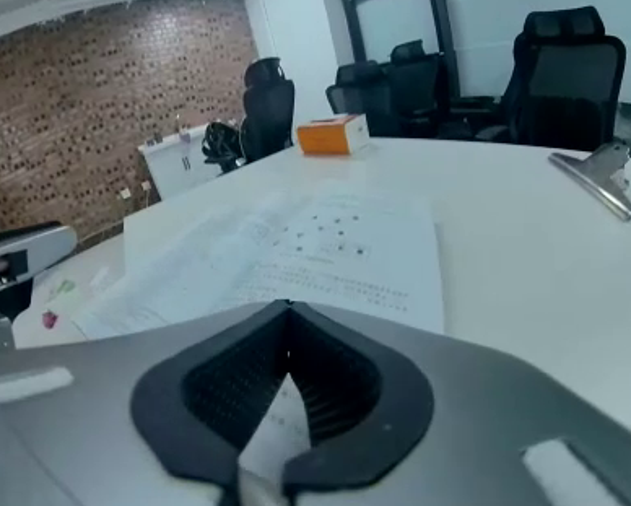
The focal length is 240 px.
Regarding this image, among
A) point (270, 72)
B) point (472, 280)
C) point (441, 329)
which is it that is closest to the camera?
point (441, 329)

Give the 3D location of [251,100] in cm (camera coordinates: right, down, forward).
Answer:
(-32.7, -76.8, 105.4)

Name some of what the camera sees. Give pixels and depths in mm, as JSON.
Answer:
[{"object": "open pages", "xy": [308, 248], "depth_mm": 254}]

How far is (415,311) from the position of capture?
0.174 metres

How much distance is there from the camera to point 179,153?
198.3 centimetres

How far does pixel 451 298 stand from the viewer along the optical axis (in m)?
0.175

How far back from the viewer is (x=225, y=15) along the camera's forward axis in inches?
74.51

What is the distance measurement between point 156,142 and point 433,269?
282.1 centimetres

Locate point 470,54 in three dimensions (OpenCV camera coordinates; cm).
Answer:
(125.7, -140.4, 131.1)

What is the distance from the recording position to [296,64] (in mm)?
2083

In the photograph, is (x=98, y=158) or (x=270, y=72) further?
(x=98, y=158)

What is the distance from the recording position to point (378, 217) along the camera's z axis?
27.7 centimetres

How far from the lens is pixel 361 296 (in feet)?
0.637

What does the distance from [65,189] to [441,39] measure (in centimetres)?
372.0

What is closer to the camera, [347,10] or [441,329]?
[441,329]

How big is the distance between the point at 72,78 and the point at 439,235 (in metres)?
3.066

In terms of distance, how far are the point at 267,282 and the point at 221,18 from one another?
336.9 centimetres

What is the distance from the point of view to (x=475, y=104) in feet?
4.944
